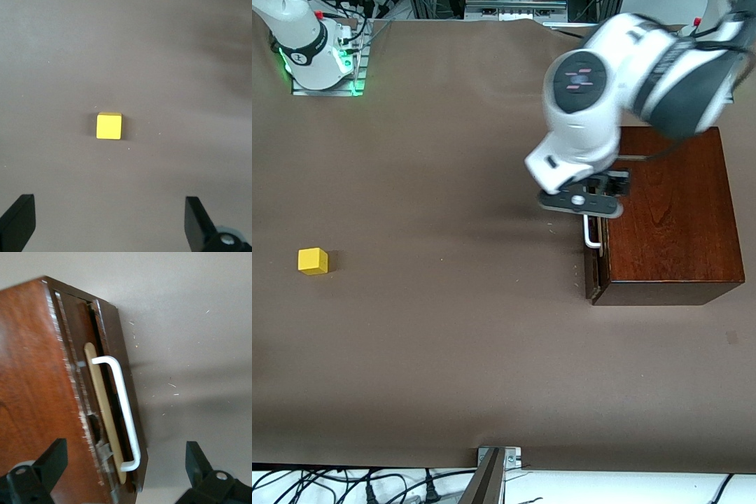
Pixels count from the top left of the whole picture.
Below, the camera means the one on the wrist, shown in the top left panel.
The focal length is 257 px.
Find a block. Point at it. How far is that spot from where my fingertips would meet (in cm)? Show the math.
Where the fingertips would meet: pixel (112, 202), depth ~ 16.4 cm
Block: pixel (109, 126), depth ~ 52.6 cm
Ahead = object depth - fingertip depth = 52.6 - 16.4 = 36.2 cm
Right of the fingertips ~ -3.0 cm
Down from the fingertips ~ -2.6 cm
Distance = sqrt(ahead**2 + right**2 + down**2) = sqrt(36.2**2 + (-3.0)**2 + (-2.6)**2) = 36.4 cm
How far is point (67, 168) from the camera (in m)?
0.59
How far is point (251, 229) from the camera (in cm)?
60.4
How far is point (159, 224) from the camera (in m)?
0.60
